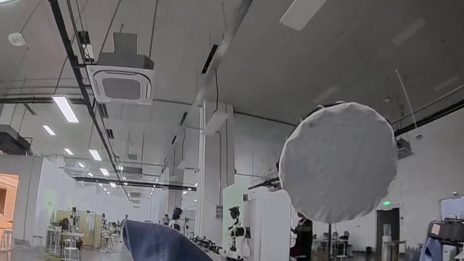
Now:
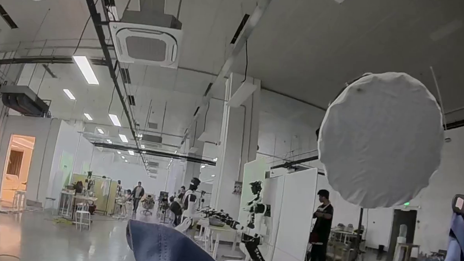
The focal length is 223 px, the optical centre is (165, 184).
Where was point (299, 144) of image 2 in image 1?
[275, 163]
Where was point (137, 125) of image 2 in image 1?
[116, 158]
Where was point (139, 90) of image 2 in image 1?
[117, 124]
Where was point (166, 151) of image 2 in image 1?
[147, 181]
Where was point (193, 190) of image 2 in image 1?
[176, 220]
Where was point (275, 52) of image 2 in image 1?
[244, 78]
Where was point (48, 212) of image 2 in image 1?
[36, 250]
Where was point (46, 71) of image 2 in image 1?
[27, 109]
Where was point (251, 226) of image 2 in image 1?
[233, 249]
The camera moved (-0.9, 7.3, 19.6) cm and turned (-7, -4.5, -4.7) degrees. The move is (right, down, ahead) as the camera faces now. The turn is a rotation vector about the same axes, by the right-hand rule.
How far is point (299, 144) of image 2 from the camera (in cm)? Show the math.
Match in image 1: (275, 163)
Lens distortion: too large to triangulate
Depth ≈ 674.8 cm
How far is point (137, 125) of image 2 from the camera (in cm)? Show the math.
Match in image 1: (116, 158)
Lens distortion: small
With the camera's turn undone = (116, 158) rotated by (7, 4.5, 4.7) degrees = (137, 127)
Shift in y = 127 - 125 = 2 px, too small to triangulate
Depth ≈ 807.3 cm
